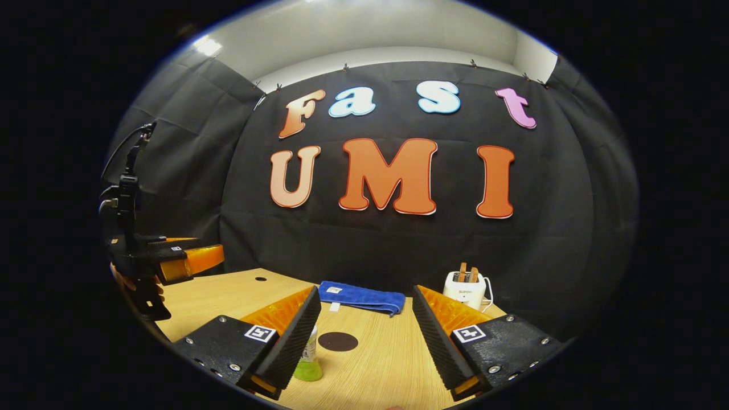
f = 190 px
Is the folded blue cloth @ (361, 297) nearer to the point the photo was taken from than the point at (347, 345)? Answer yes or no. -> no
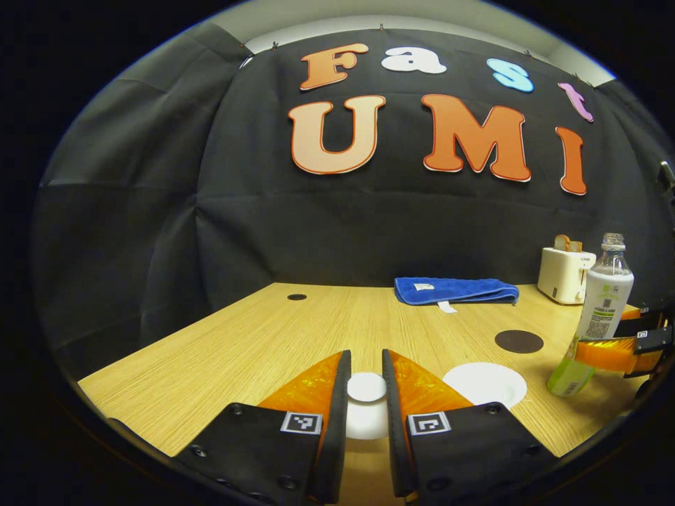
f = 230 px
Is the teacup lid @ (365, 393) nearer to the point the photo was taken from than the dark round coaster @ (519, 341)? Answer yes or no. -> yes
